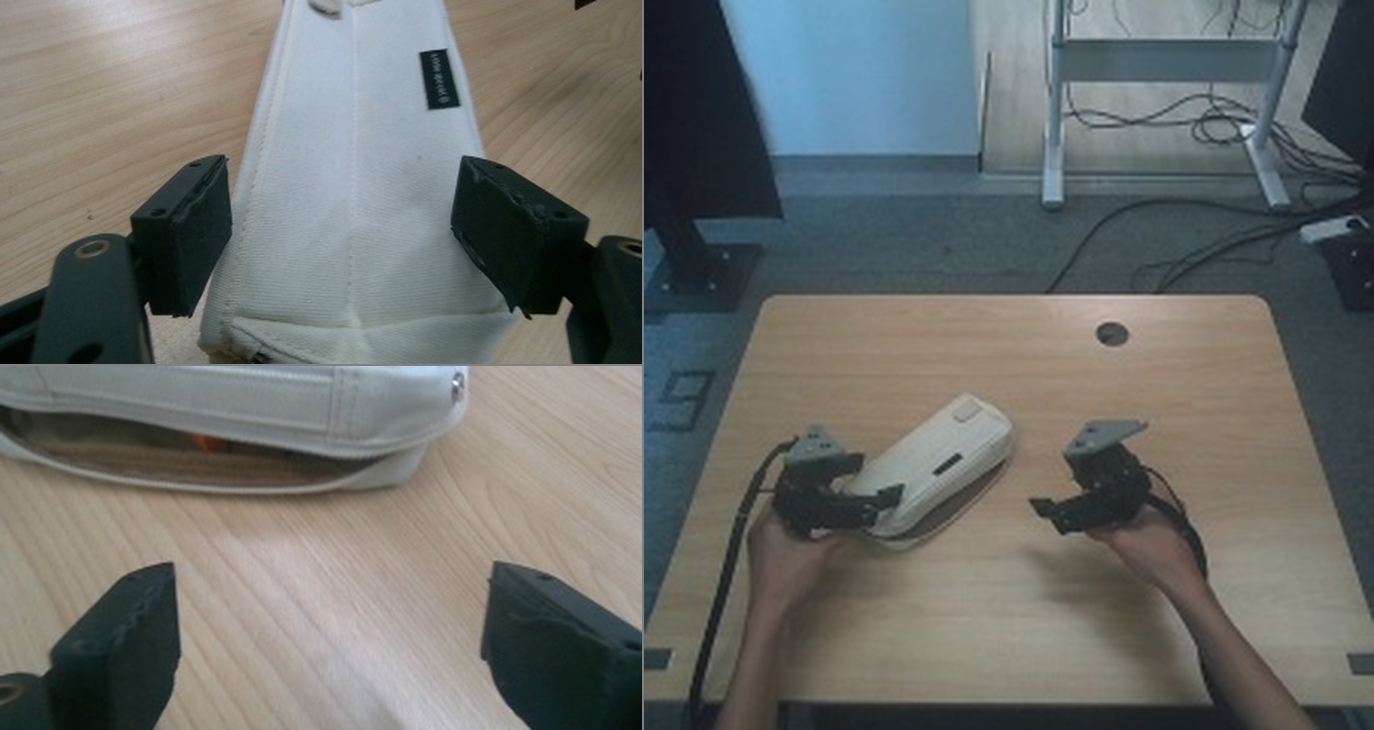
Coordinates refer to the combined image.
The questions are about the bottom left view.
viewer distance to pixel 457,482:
207 mm
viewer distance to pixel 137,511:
193 mm
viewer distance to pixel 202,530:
189 mm
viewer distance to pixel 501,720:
153 mm
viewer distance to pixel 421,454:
199 mm
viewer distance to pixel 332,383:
166 mm
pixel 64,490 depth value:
197 mm
